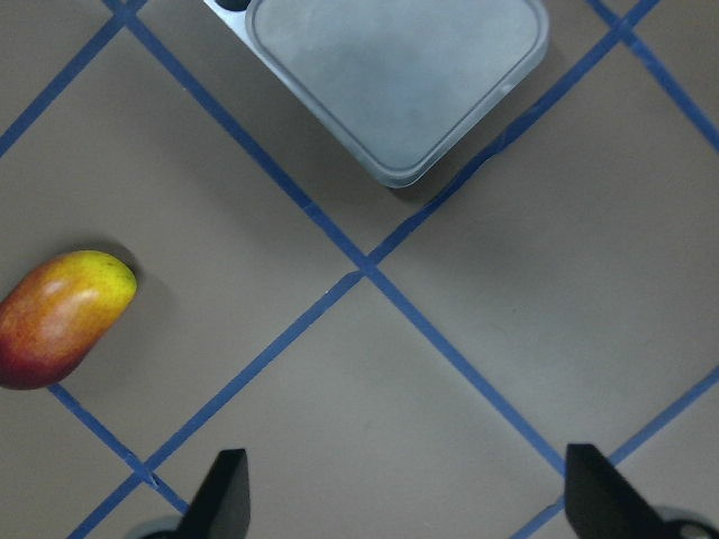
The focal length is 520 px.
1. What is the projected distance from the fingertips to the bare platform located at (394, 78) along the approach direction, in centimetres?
About 18.3 centimetres.
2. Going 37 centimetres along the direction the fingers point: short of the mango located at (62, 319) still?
No.
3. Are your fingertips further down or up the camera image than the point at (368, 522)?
Up.
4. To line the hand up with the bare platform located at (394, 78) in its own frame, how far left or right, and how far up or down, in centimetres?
0.6 centimetres to the right and 15.8 centimetres up.
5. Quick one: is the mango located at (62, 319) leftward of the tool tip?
Yes.
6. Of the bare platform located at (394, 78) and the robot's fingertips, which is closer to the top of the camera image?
The bare platform located at (394, 78).
